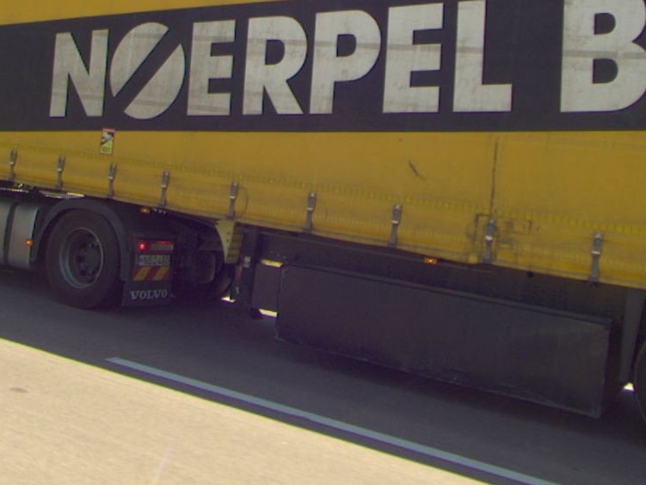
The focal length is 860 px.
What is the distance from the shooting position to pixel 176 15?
26.4 ft

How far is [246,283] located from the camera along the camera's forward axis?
8.73 meters

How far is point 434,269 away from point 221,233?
87.7 inches

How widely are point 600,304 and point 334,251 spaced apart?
2.28 m

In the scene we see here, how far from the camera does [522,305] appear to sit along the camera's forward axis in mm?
7040

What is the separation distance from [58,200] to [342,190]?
466 centimetres

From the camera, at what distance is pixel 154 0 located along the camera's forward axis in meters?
8.18

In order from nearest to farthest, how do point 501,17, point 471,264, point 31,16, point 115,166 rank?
point 501,17
point 471,264
point 115,166
point 31,16

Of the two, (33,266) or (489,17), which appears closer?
(489,17)

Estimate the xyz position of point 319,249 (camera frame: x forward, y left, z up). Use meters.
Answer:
(7.70, 0.04, -0.05)

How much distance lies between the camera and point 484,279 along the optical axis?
7.16 metres

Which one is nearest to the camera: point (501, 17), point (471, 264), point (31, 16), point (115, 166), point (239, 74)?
point (501, 17)

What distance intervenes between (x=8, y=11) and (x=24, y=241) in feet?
8.92

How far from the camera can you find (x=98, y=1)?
851 cm

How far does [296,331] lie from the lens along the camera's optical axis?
7872mm

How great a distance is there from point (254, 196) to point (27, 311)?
2485 millimetres

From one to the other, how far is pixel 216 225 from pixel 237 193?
1.17 ft

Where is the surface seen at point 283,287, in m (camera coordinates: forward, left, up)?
(9.61, 0.45, -0.47)

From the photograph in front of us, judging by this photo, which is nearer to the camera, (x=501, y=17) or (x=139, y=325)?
(x=501, y=17)

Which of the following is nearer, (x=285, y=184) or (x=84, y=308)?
(x=285, y=184)

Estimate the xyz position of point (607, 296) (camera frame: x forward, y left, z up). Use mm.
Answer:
(6735, -2153, -385)

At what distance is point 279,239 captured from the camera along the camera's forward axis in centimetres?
801

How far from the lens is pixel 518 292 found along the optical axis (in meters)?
7.03
